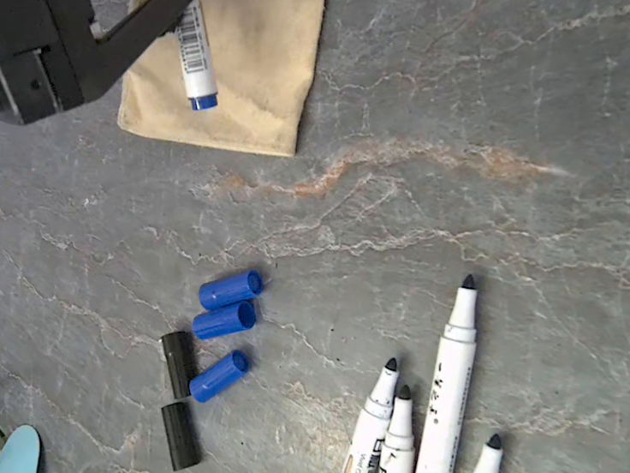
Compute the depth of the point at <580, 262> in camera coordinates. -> ~21.3 cm
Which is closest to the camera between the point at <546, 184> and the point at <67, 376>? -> the point at <546, 184>
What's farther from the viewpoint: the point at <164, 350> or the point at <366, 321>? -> the point at <164, 350>
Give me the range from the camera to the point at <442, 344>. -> ~22.4 cm
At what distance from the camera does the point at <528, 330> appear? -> ~22.1 cm
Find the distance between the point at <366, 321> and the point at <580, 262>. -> ~8.8 cm
